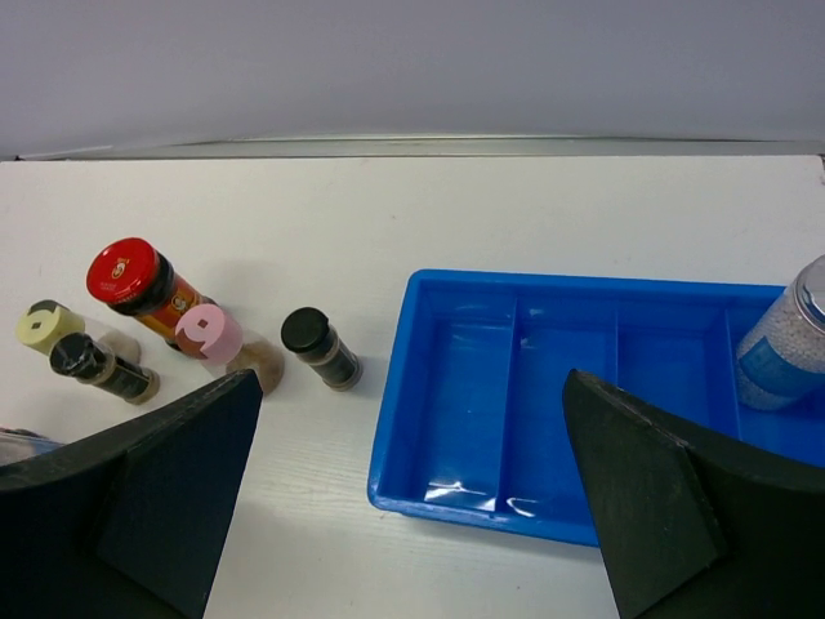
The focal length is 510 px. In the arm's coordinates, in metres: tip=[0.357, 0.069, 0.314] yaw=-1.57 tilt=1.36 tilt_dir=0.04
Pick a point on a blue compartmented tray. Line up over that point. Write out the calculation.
Blue compartmented tray: at (471, 450)
Going straight down, the gripper lands at: (483, 511)
Gap right in the picture ≈ -0.007 m
Gap up in the picture ≈ 0.050 m
Picture right, in the arm's axes = (cos(yaw), sin(yaw)) = (cos(-1.57), sin(-1.57)) = (0.001, -1.000)
Picture up, in the arm's axes = (-sin(yaw), cos(yaw)) = (1.000, 0.001)
Move = gap right · picture right + gap up · picture up = -0.007 · (0.001, -1.000) + 0.050 · (1.000, 0.001) = (0.050, 0.007) m
Goal = tip + move = (0.357, 0.069) + (0.050, 0.007) = (0.407, 0.076) m
Length of the move = √(0.050² + 0.007²) = 0.050 m
Lined up to begin with (within 0.02 m)? 0.050 ≥ 0.02, so no
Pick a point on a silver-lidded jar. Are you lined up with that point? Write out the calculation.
Silver-lidded jar: at (780, 357)
Going straight down, the gripper lands at: (483, 511)
Gap right in the picture ≈ 0.212 m
Gap up in the picture ≈ 0.080 m
Picture right, in the arm's axes = (cos(yaw), sin(yaw)) = (cos(-1.57), sin(-1.57)) = (0.001, -1.000)
Picture up, in the arm's axes = (-sin(yaw), cos(yaw)) = (1.000, 0.001)
Move = gap right · picture right + gap up · picture up = 0.212 · (0.001, -1.000) + 0.080 · (1.000, 0.001) = (0.080, -0.212) m
Goal = tip + move = (0.357, 0.069) + (0.080, -0.212) = (0.437, -0.143) m
Length of the move = √(0.080² + (-0.212)²) = 0.227 m
Lined up (within 0.02 m)? 0.227 ≥ 0.02, so no
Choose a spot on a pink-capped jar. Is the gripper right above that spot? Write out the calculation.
Pink-capped jar: at (210, 335)
Going straight down, the gripper lands at: (483, 511)
Gap right in the picture ≈ -0.211 m
Gap up in the picture ≈ 0.131 m
Picture right, in the arm's axes = (cos(yaw), sin(yaw)) = (cos(-1.57), sin(-1.57)) = (0.001, -1.000)
Picture up, in the arm's axes = (-sin(yaw), cos(yaw)) = (1.000, 0.001)
Move = gap right · picture right + gap up · picture up = -0.211 · (0.001, -1.000) + 0.131 · (1.000, 0.001) = (0.131, 0.211) m
Goal = tip + move = (0.357, 0.069) + (0.131, 0.211) = (0.488, 0.280) m
Length of the move = √(0.131² + 0.211²) = 0.248 m
Lined up (within 0.02 m)? 0.248 ≥ 0.02, so no
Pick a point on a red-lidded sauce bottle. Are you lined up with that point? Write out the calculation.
Red-lidded sauce bottle: at (130, 276)
Going straight down, the gripper lands at: (483, 511)
Gap right in the picture ≈ -0.283 m
Gap up in the picture ≈ 0.182 m
Picture right, in the arm's axes = (cos(yaw), sin(yaw)) = (cos(-1.57), sin(-1.57)) = (0.001, -1.000)
Picture up, in the arm's axes = (-sin(yaw), cos(yaw)) = (1.000, 0.001)
Move = gap right · picture right + gap up · picture up = -0.283 · (0.001, -1.000) + 0.182 · (1.000, 0.001) = (0.182, 0.283) m
Goal = tip + move = (0.357, 0.069) + (0.182, 0.283) = (0.539, 0.352) m
Length of the move = √(0.182² + 0.283²) = 0.336 m
Lined up (within 0.02 m)? 0.336 ≥ 0.02, so no
